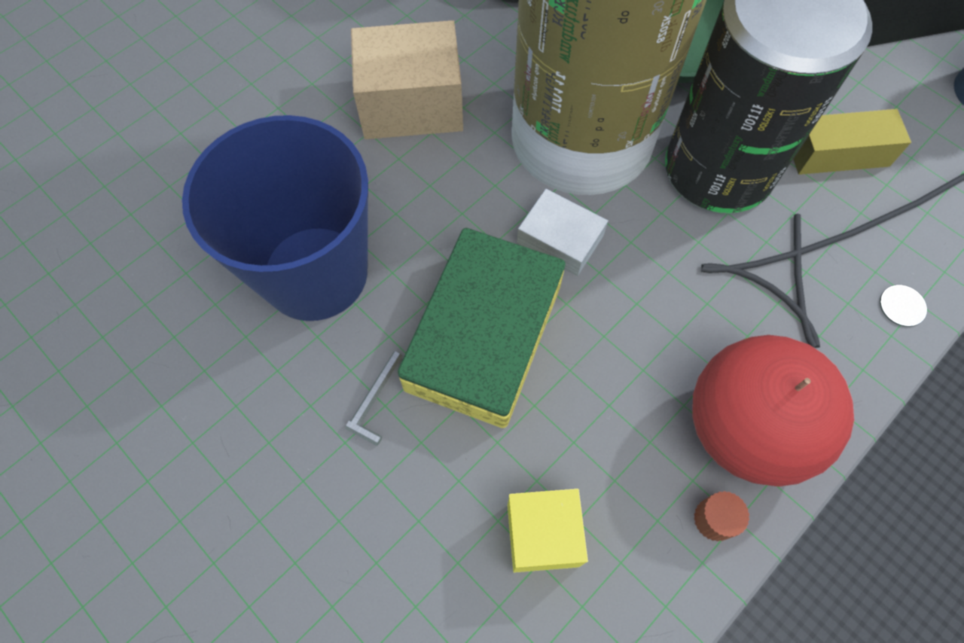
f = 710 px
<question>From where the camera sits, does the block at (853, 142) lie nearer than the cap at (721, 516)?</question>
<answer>no</answer>
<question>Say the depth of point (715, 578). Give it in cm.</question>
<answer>about 33.7cm</answer>
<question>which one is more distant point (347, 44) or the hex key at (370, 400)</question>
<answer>point (347, 44)</answer>
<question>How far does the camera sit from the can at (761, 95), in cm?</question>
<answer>about 32.6cm</answer>
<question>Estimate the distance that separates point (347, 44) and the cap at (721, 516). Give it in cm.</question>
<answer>about 36.7cm</answer>
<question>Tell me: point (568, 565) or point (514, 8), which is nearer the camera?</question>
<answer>point (568, 565)</answer>
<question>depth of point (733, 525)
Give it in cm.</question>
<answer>about 32.9cm</answer>
